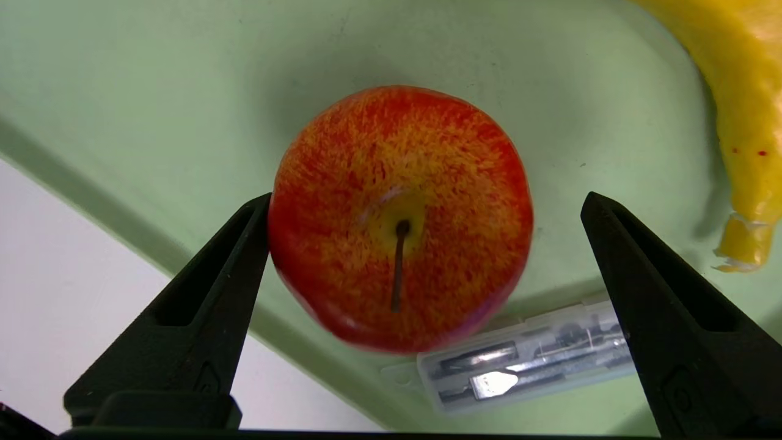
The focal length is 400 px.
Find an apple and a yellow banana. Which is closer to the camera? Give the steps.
Apple: pixel (400, 208), depth ~ 8.8 cm
Yellow banana: pixel (726, 29), depth ~ 11.7 cm
Comparison: 8.8 < 11.7
Answer: apple
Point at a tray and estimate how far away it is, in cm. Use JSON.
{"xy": [164, 92], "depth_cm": 15.9}
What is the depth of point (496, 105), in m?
0.15
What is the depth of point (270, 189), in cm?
16.8
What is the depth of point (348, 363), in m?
0.19
